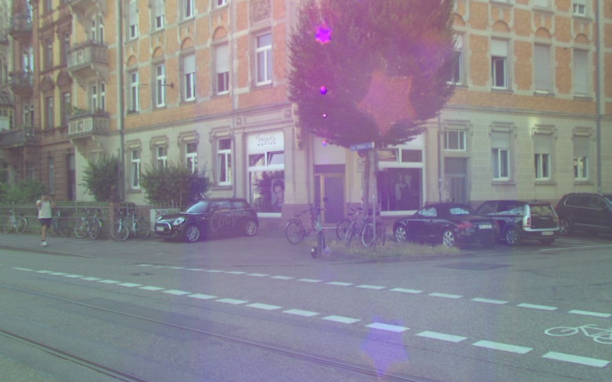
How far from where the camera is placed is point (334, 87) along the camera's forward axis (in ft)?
52.3

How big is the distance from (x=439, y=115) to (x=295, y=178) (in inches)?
298

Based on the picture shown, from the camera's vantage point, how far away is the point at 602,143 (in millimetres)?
28361

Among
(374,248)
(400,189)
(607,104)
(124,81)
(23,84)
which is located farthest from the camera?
(23,84)

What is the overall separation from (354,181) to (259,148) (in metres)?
4.52

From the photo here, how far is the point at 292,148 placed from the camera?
2310cm

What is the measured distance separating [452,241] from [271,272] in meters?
6.75

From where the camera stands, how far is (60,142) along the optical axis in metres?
36.9

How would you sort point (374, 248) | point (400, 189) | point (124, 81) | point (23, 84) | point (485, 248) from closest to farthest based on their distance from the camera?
point (374, 248) → point (485, 248) → point (400, 189) → point (124, 81) → point (23, 84)

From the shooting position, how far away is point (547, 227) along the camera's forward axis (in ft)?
59.2

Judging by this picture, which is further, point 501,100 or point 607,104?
point 607,104

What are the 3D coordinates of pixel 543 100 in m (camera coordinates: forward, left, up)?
(26.94, -11.03, 4.08)

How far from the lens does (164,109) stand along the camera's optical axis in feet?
95.9

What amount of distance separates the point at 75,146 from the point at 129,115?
4.71m

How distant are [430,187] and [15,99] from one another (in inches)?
1253

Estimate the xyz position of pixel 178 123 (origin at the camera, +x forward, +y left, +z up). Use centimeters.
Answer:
(2829, 608, 313)

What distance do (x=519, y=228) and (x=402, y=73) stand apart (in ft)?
20.7

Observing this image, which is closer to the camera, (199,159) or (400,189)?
(400,189)

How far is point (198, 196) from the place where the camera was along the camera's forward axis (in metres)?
23.7

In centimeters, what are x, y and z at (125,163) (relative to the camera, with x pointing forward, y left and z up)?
(3191, 972, 142)

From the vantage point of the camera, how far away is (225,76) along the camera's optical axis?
86.8 feet

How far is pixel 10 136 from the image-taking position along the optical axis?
133 ft

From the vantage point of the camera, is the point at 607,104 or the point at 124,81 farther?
the point at 124,81
